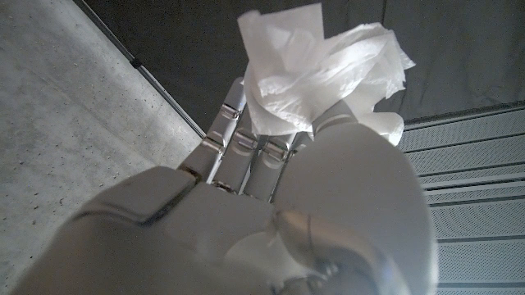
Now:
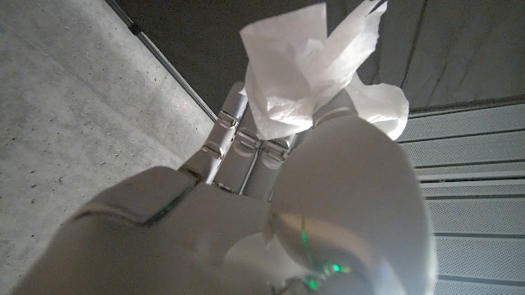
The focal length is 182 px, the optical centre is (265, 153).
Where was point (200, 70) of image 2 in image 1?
[194, 97]
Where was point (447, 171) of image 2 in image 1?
[428, 179]
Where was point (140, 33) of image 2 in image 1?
[140, 66]
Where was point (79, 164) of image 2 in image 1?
[79, 186]
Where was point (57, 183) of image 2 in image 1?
[57, 205]
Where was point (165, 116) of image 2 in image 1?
[161, 139]
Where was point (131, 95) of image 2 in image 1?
[130, 121]
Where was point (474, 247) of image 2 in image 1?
[462, 251]
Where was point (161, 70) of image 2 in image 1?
[157, 97]
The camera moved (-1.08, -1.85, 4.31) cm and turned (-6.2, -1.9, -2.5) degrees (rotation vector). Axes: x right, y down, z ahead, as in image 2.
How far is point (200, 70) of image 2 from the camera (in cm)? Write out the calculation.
Same point in image 1: (194, 97)
Lens distortion: small, but non-square pixels can throw off triangulation
Depth ≈ 62.5 cm
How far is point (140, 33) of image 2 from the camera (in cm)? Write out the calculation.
Same point in image 1: (140, 66)
Lens distortion: small, but non-square pixels can throw off triangulation
Depth ≈ 53.4 cm
